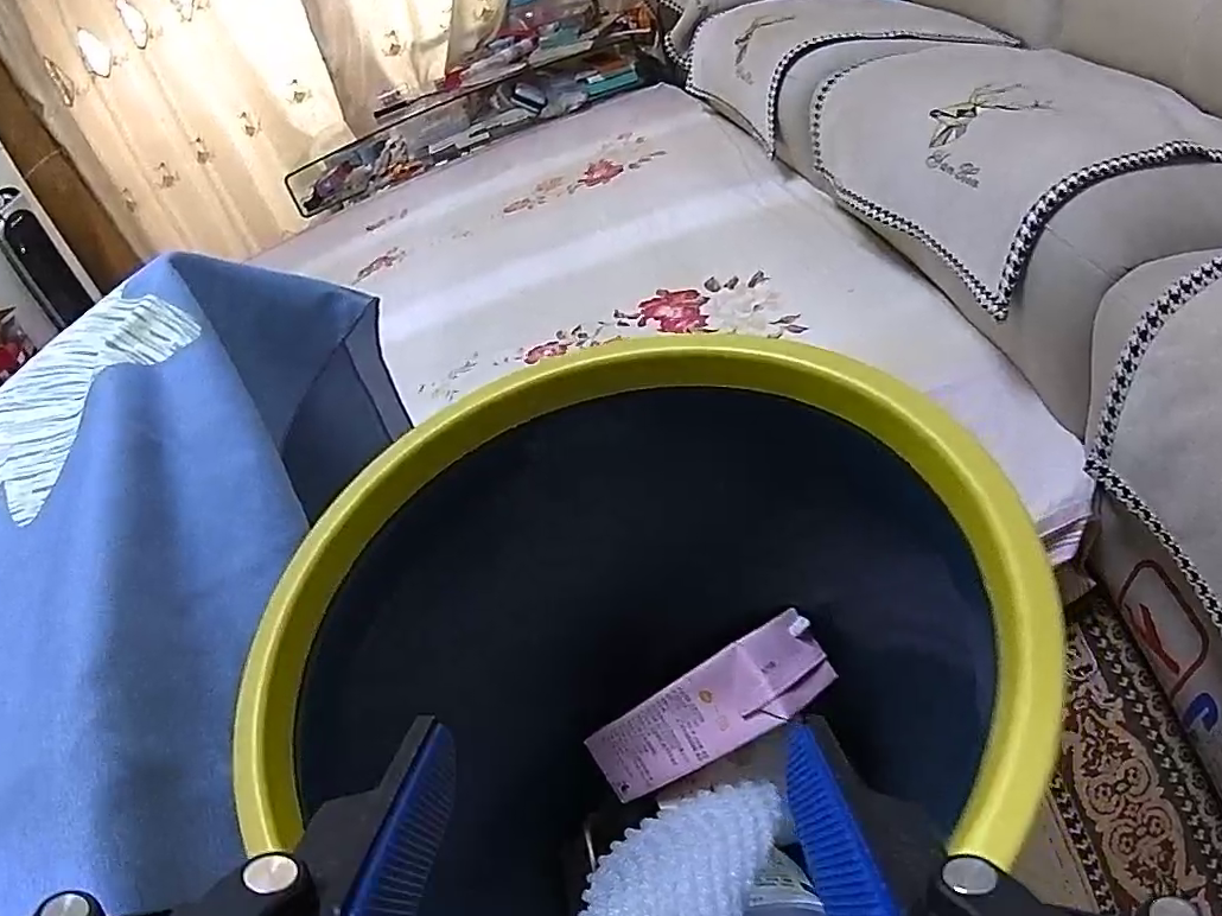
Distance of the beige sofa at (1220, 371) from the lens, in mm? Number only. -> 431
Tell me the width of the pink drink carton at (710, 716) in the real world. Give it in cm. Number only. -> 3.8
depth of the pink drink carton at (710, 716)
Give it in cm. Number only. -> 30.1
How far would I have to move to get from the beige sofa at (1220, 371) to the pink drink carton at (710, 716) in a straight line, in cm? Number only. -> 51.7
